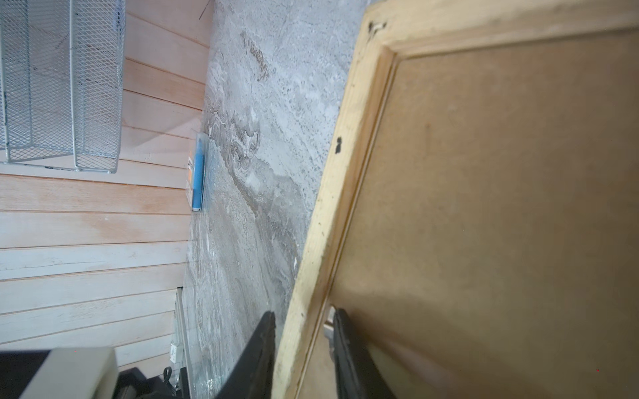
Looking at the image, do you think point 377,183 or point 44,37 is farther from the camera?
point 44,37

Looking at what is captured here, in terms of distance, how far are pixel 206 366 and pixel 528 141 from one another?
41.2 cm

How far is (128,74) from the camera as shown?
0.45m

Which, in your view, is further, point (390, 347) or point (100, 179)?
point (100, 179)

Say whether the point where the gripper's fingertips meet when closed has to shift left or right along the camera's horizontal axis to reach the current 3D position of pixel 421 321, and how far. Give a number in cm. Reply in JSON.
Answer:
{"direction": "right", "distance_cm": 3.9}

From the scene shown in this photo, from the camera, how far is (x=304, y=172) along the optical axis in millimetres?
147

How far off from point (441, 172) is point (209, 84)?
453mm

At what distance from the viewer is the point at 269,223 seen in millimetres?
184

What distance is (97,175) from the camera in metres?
0.47

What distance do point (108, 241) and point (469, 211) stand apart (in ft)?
2.24

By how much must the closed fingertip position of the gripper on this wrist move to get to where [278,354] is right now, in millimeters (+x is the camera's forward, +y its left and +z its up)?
(25, 13, -29)

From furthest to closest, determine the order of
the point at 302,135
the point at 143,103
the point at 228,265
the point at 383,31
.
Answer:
the point at 143,103 > the point at 228,265 > the point at 302,135 > the point at 383,31

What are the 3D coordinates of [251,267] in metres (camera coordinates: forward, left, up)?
(0.210, 0.049, -0.063)

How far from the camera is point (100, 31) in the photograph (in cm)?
33.8

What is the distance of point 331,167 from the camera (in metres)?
0.10

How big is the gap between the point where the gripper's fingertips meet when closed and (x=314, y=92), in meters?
0.12

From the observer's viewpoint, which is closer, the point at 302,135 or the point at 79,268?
the point at 302,135

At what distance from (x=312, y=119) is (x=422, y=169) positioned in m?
0.09

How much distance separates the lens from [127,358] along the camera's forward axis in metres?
0.63

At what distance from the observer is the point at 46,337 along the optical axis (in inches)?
20.17

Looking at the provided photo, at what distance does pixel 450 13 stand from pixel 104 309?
2.620 feet

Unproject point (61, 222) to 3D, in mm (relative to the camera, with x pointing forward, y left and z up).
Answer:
(465, 505, -52)

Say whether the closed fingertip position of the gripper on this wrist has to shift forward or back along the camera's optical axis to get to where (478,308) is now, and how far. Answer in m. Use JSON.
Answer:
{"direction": "back", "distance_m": 0.035}

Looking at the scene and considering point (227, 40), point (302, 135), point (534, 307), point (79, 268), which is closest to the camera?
point (534, 307)

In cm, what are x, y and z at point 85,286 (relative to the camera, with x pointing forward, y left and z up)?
(52.1, 51.2, -19.8)

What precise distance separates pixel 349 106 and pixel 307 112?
0.213 ft

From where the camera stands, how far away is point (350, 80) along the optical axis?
8.8 cm
